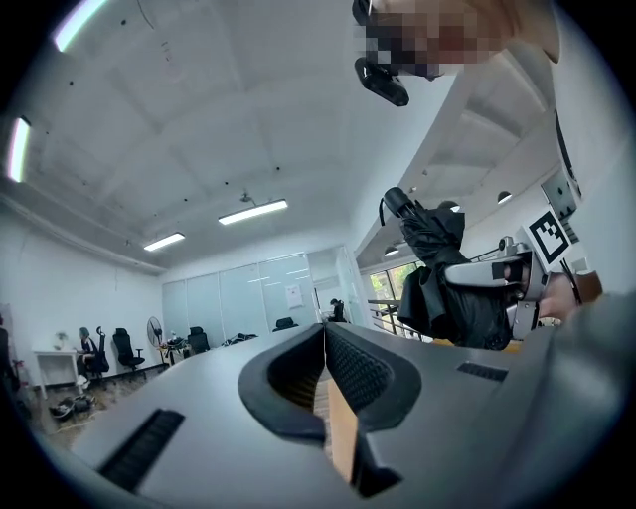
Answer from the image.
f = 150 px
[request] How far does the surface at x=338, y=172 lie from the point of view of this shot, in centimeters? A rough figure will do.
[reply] 296 cm
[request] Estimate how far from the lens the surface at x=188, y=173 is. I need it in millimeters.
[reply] 1935 mm
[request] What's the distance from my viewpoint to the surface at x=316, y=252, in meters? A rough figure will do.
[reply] 3.50 m
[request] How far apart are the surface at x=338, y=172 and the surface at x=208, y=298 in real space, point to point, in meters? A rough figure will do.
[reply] 4.23 m
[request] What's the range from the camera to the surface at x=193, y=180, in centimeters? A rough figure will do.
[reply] 210 cm
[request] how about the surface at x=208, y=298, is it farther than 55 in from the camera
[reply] yes
